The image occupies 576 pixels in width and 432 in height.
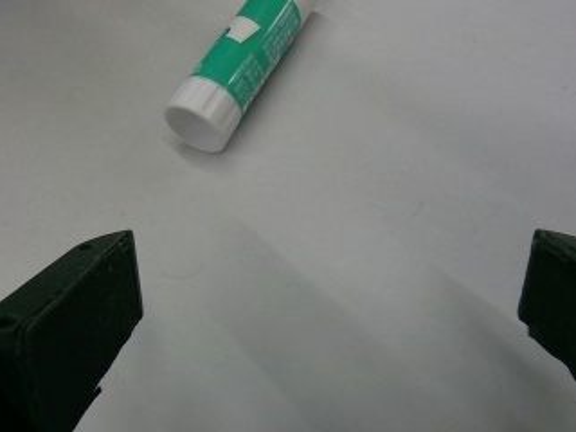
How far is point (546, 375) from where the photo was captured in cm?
10.3

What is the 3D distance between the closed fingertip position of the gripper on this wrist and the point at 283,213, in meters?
0.029

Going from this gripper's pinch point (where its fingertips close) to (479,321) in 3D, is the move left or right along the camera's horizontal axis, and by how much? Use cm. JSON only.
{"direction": "right", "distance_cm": 4.5}

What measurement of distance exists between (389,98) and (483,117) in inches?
1.43

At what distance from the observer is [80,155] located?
16.2 centimetres

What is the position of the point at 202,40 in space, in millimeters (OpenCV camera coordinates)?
(-42, -86, 190)

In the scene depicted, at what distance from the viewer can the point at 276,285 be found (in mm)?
124

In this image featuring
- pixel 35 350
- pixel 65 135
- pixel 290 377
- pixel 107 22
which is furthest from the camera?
pixel 107 22

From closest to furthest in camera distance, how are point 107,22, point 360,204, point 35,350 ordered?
point 35,350 < point 360,204 < point 107,22

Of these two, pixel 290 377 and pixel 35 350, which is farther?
pixel 290 377

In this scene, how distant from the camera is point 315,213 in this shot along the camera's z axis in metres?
0.136

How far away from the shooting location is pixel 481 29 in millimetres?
172

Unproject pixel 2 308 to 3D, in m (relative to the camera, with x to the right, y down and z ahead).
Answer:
(-0.044, 0.014, 0.061)

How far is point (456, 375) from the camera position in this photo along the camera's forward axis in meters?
0.105

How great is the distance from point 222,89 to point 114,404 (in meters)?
0.106

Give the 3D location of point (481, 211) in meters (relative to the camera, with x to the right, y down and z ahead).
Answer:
(0.064, -0.002, 0.129)

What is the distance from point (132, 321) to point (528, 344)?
4.08 inches

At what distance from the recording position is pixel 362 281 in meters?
0.122

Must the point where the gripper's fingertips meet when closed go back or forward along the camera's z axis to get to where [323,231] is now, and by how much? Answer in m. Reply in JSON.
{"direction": "forward", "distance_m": 0.020}

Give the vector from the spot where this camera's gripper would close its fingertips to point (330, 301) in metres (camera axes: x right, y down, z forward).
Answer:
(0.003, 0.020, 0.007)

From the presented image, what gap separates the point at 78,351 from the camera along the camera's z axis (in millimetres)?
67

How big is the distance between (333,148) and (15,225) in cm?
12.4

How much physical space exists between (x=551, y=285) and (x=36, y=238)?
6.28 inches

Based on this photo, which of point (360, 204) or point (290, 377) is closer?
point (290, 377)

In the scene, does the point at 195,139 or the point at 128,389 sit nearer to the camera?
the point at 128,389

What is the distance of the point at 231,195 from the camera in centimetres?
14.3
